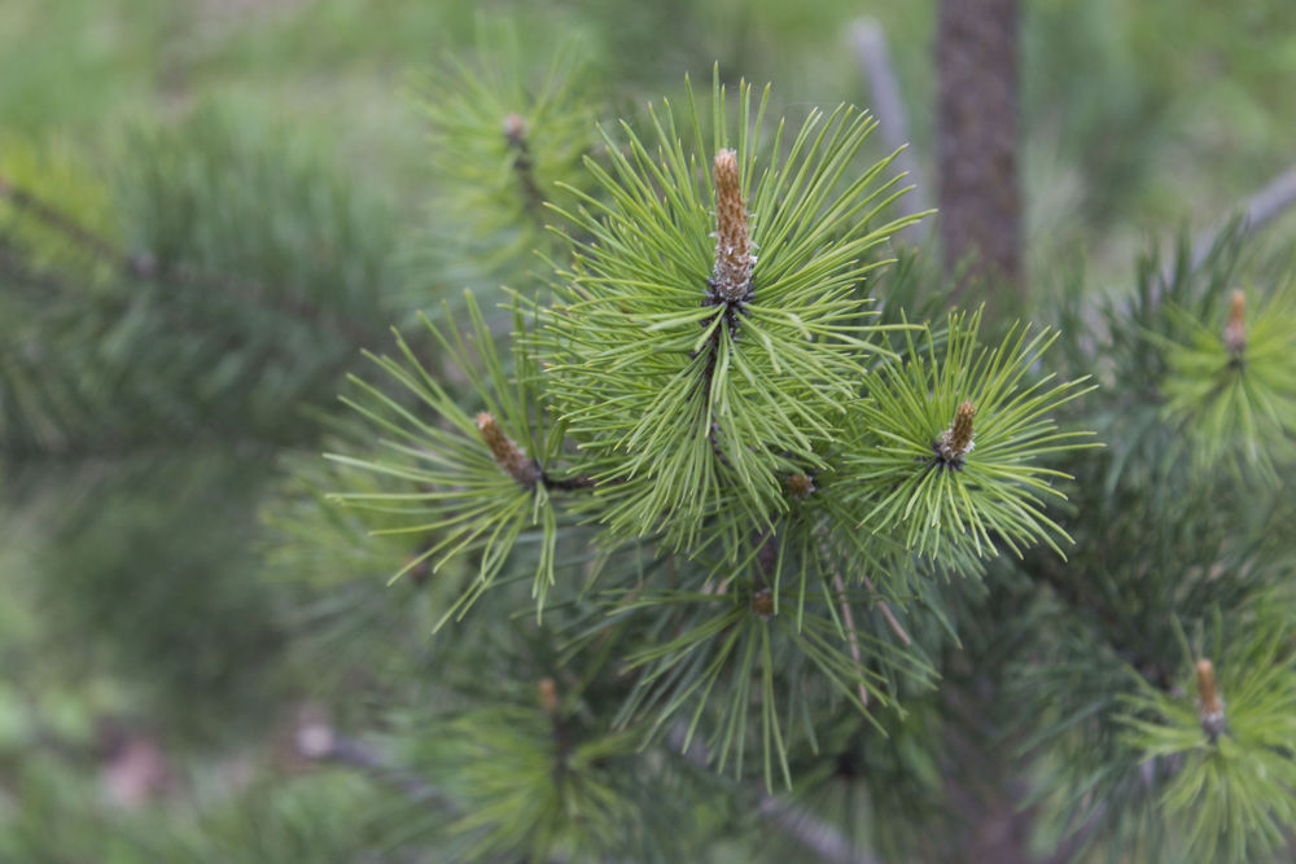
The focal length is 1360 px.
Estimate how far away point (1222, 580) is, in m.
0.558
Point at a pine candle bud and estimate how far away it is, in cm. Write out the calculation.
Pixel: (731, 233)
Edge pixels: (727, 150), (734, 302)
Apparent span = √((734 - 727)² + (302 - 150)²) = 152 px
Actual span ≈ 4.5 cm
Depth = focal length · actual span / apparent span = 1360 · 4.5 / 152 = 40.3 cm
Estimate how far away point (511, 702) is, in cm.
60.1
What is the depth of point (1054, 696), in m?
0.560
